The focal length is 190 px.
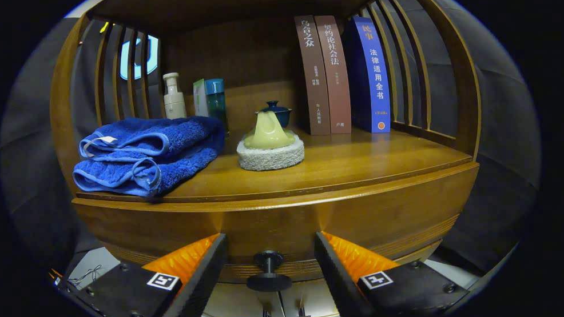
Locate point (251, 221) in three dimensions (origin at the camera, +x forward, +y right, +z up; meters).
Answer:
(0.125, -0.021, -0.051)

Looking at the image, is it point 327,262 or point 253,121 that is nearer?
point 327,262

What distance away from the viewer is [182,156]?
179mm

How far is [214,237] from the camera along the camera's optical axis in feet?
0.397

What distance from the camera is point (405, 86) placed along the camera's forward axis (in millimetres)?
261

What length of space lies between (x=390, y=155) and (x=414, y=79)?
0.202 meters

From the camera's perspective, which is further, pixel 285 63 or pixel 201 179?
pixel 285 63

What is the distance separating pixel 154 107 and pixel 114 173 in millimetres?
316

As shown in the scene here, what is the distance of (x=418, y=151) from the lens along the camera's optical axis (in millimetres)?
195

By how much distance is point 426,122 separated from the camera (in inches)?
9.19

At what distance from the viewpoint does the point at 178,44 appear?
37.2 cm

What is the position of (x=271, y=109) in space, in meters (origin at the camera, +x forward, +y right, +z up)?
(0.345, -0.019, 0.106)

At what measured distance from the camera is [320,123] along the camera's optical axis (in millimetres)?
312

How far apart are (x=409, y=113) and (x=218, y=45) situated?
483mm

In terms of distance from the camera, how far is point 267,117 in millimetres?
197

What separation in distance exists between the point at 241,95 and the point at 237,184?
1.176 feet

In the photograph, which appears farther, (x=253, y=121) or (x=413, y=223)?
(x=253, y=121)

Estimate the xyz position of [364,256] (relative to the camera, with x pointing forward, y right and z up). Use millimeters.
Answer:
(92, 51, -68)

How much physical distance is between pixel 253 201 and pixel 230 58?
1.453 feet

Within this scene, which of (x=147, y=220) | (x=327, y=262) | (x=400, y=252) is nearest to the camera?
(x=327, y=262)

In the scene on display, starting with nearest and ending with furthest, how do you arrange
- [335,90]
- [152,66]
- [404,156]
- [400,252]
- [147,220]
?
[147,220]
[400,252]
[404,156]
[335,90]
[152,66]

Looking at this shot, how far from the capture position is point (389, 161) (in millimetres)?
174

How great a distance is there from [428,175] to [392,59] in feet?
0.984
